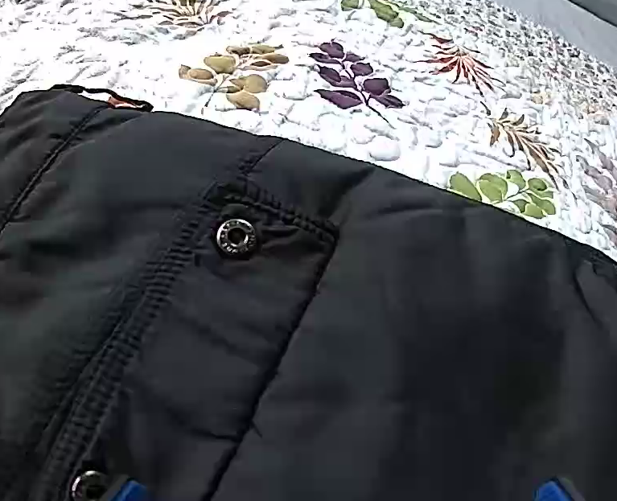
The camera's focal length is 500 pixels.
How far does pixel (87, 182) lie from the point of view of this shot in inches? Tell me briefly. The photo places pixel (87, 182) at a depth of 5.8 inches.
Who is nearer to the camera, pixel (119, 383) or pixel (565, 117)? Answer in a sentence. In the depth comparison of pixel (119, 383) and pixel (565, 117), the closer one is pixel (119, 383).
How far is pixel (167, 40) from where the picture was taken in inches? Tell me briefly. In camera coordinates, pixel (167, 40) has a depth of 11.9 inches.
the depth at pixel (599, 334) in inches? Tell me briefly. The photo places pixel (599, 334) at a depth of 6.5 inches.
